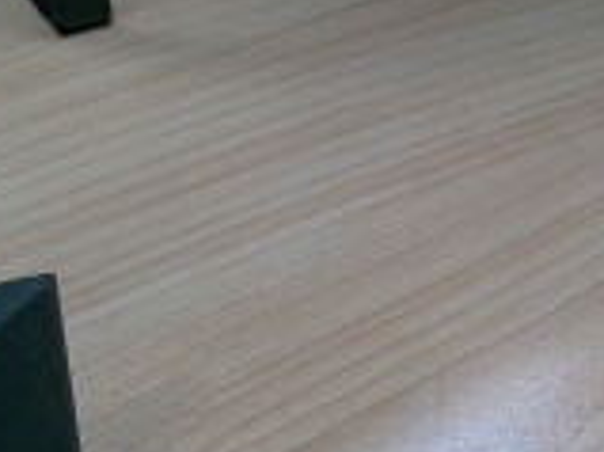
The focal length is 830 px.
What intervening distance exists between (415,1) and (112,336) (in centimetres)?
19.9

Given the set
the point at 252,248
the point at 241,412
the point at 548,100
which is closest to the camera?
the point at 241,412

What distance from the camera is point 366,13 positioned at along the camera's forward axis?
32.2 cm

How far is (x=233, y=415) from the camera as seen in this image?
0.17 m

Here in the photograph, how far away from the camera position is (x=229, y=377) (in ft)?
0.60

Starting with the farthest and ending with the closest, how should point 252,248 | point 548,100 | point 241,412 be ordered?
point 548,100 → point 252,248 → point 241,412

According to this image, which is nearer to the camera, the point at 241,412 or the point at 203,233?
the point at 241,412

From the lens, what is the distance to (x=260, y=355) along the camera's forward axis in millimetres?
188

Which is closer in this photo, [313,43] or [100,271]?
[100,271]

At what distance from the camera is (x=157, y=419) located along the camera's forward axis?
175 mm

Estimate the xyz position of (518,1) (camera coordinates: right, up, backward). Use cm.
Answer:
(8.8, 9.1, -32.9)

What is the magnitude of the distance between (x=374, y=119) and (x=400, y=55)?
0.04m

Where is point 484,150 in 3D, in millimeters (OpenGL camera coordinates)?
(56, 23, -249)

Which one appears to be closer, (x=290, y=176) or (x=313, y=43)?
(x=290, y=176)

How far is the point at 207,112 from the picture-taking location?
268mm

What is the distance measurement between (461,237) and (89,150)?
0.11 metres

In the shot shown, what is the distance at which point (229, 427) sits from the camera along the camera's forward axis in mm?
173

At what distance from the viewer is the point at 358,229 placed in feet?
0.72

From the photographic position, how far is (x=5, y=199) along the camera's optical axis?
23.5 centimetres

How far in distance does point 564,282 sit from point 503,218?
28 millimetres

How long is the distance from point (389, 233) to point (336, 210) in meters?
0.02

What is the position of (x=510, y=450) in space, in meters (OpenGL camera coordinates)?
(0.043, -0.046, -0.165)

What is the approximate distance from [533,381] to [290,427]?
0.06 m
